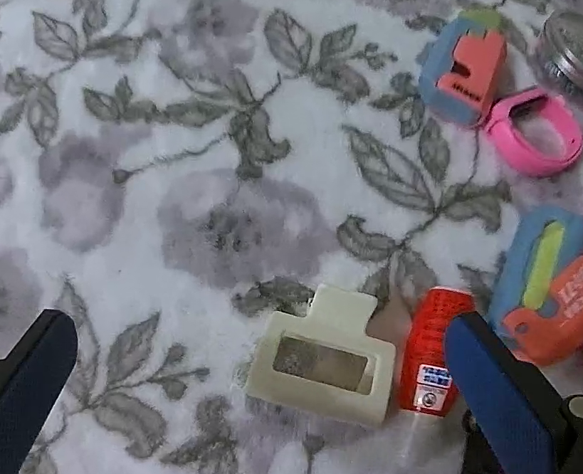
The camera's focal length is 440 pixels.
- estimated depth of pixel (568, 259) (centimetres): 17.4
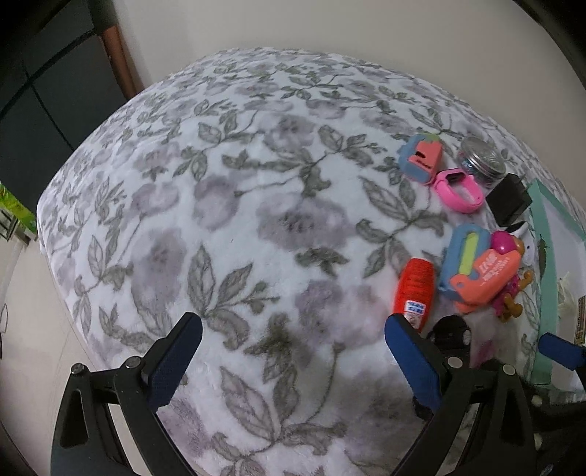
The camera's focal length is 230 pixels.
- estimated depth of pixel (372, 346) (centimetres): 13.6
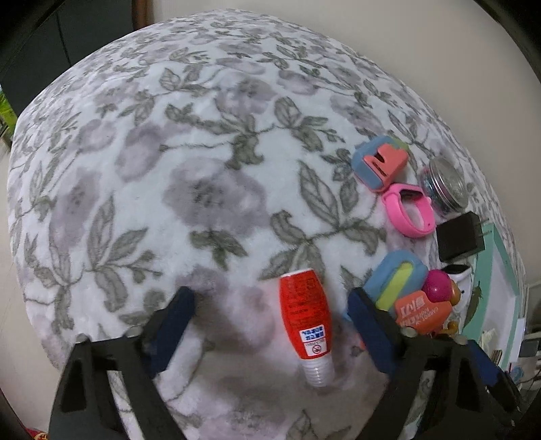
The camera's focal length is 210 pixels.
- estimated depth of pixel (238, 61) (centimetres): 20.4
